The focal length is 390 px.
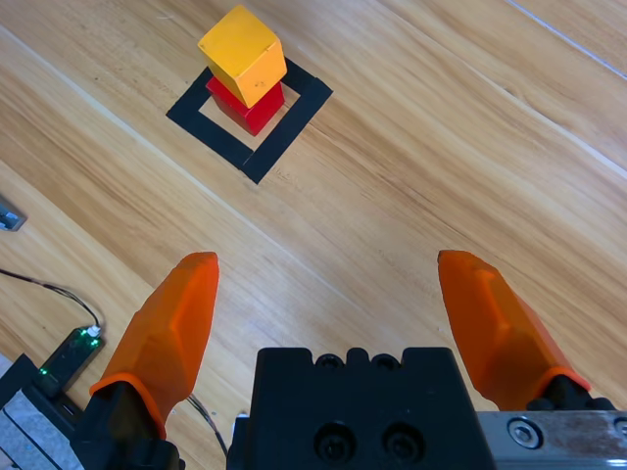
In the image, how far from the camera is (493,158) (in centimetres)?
31.2

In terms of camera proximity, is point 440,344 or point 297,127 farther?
point 297,127

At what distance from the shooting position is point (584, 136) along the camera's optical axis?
1.017 ft

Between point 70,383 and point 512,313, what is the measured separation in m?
0.332

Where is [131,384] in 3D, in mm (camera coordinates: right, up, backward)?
(-41, -32, -85)

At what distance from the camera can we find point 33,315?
1.036 feet

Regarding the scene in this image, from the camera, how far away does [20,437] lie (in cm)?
28.8

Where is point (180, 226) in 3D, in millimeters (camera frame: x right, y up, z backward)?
(-110, 14, -318)

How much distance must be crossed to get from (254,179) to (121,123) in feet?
0.416

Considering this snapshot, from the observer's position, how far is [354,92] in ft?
1.058

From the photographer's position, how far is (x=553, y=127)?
312 millimetres

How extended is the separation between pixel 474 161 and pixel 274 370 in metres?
0.289

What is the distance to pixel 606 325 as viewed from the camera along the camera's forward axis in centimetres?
29.7

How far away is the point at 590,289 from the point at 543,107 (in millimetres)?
152

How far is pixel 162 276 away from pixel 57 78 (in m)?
0.201

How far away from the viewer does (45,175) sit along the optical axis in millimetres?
327

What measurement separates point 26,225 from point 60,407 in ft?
0.502

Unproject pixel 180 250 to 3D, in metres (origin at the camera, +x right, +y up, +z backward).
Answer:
(-0.109, -0.006, -0.316)

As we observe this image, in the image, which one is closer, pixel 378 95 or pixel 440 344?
pixel 440 344

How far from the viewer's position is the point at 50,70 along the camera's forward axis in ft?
1.102
